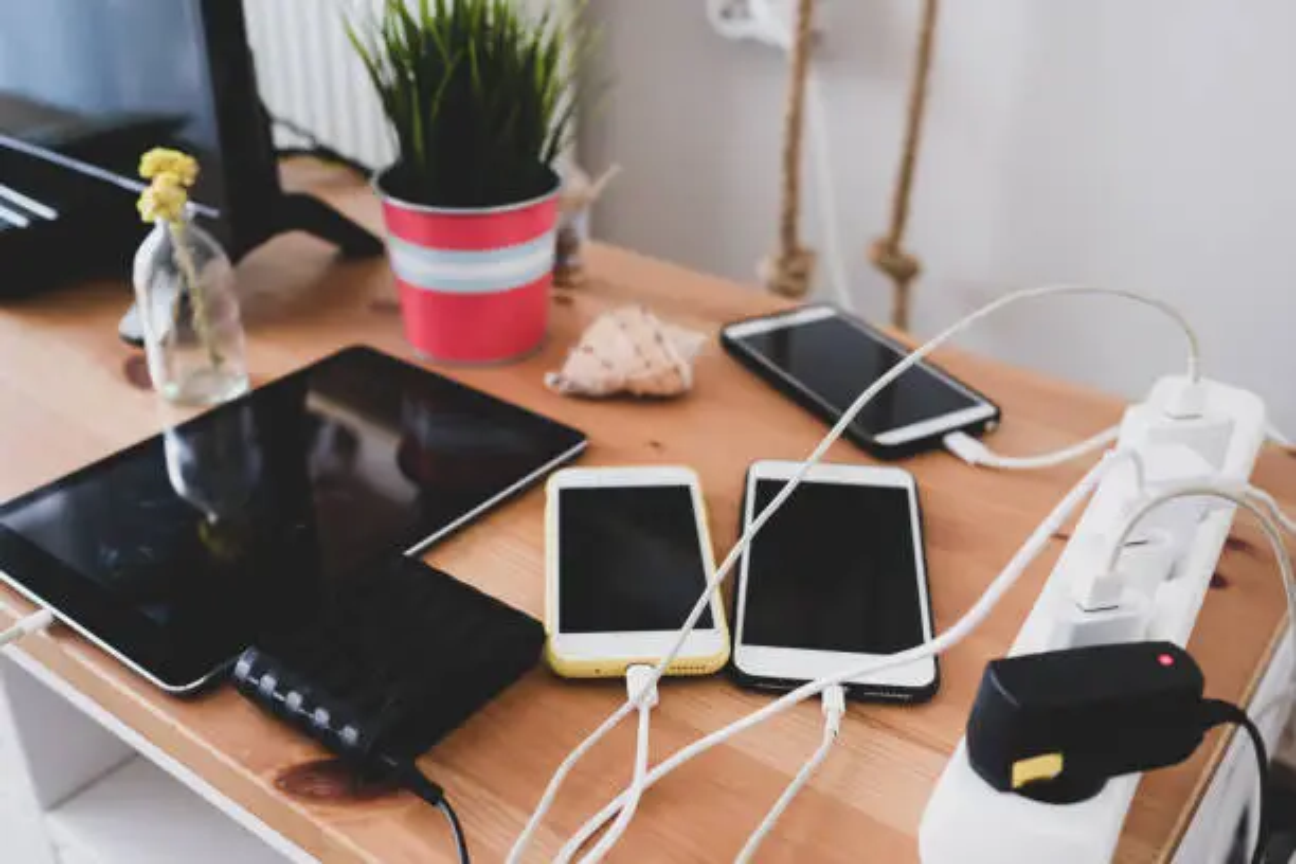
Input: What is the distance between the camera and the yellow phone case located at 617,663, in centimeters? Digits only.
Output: 78.3
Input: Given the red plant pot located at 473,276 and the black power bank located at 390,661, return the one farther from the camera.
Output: red plant pot
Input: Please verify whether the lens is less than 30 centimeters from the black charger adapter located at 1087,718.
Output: No
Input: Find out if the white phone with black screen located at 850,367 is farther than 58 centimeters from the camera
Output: Yes
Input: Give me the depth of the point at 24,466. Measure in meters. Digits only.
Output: 0.899
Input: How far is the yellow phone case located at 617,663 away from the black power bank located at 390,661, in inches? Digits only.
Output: 3.7
